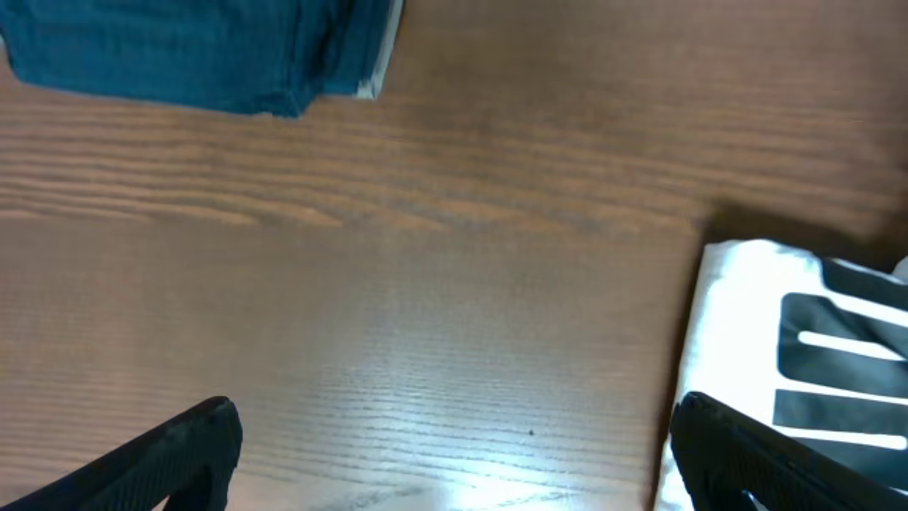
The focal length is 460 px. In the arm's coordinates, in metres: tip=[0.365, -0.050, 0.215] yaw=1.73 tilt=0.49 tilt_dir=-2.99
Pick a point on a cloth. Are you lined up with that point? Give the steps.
Cloth: pixel (796, 342)
Where the gripper would land: (454, 315)
Gap right in the picture ≈ 0.219 m
Gap up in the picture ≈ -0.012 m
Picture right, in the arm's axes = (cos(yaw), sin(yaw)) = (cos(1.73), sin(1.73)) = (-0.159, 0.987)
Picture up, in the arm's axes = (-sin(yaw), cos(yaw)) = (-0.987, -0.159)
Move = gap right · picture right + gap up · picture up = 0.219 · (-0.159, 0.987) + (-0.012) · (-0.987, -0.159) = (-0.023, 0.218) m
Target = tip + move = (0.365, -0.050) + (-0.023, 0.218) = (0.342, 0.168) m
Distance to move = √((-0.023)² + 0.218²) = 0.219 m
Lined up (within 0.02 m)? 0.219 ≥ 0.02, so no
